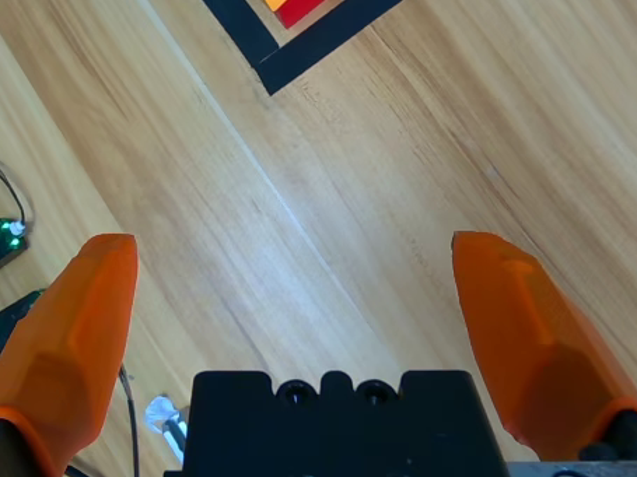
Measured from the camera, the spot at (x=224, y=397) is 78 mm away.
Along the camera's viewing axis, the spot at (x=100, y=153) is 324 mm out.
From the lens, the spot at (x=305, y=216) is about 309 mm away.
